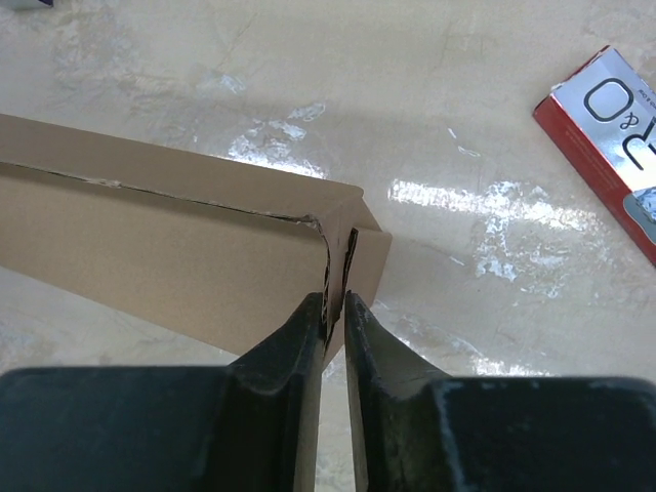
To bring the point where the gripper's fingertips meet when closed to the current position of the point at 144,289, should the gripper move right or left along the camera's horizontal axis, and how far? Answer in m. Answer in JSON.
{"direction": "left", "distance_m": 0.085}

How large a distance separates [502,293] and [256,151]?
232 mm

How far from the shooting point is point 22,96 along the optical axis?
0.39 meters

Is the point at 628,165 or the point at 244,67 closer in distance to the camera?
the point at 628,165

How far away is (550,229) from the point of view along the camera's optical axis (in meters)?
0.30

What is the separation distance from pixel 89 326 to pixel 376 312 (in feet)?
0.92

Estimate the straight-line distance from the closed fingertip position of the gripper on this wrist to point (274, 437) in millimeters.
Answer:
97

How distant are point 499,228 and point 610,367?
0.13 metres

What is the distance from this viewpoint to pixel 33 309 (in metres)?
0.40

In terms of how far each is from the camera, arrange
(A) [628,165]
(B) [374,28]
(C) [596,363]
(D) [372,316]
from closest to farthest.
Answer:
(D) [372,316]
(A) [628,165]
(C) [596,363]
(B) [374,28]

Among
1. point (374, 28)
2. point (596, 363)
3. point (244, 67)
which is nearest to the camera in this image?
point (596, 363)

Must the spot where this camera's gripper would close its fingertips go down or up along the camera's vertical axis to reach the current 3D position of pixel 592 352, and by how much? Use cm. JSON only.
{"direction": "down", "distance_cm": 5.6}

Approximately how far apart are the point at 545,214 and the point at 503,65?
0.12 metres

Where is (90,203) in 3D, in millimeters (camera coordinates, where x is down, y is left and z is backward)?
(-21, 107, -174)

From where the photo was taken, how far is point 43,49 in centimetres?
38.6

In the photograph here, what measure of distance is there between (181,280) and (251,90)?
0.23m

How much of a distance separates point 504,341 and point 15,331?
468mm

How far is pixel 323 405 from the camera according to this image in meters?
0.34

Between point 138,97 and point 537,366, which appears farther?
point 138,97

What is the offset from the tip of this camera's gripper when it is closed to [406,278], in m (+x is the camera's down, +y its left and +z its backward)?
(0.003, -0.058, -0.174)

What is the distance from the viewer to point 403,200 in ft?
1.05

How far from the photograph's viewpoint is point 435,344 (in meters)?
0.32

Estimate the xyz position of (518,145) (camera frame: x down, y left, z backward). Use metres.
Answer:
(-0.081, -0.137, -0.302)

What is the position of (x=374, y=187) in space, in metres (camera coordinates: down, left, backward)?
(-0.052, -0.031, -0.325)

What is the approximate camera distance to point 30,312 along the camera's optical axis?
1.320 feet

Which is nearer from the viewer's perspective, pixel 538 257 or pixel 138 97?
pixel 538 257

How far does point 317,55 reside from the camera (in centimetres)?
33.1
